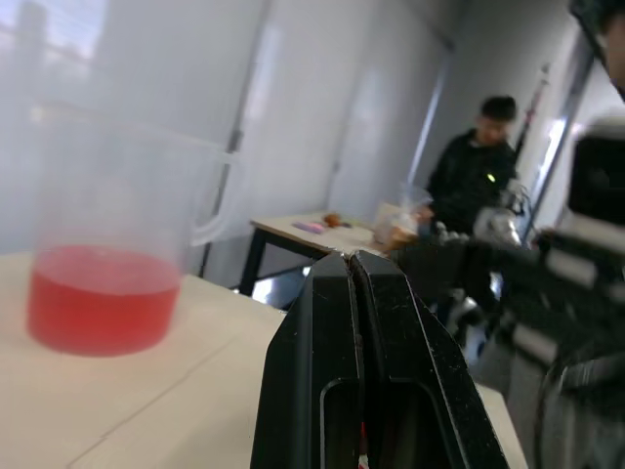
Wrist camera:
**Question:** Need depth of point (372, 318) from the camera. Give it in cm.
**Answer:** 6.6 cm

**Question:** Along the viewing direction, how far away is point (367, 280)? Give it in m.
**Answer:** 0.075 m

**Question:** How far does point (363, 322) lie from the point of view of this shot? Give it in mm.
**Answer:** 68 mm

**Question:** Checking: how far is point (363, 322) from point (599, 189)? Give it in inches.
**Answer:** 5.8 in

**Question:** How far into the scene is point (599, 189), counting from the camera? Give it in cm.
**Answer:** 16.0 cm

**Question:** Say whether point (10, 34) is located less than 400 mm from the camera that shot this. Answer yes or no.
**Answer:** no

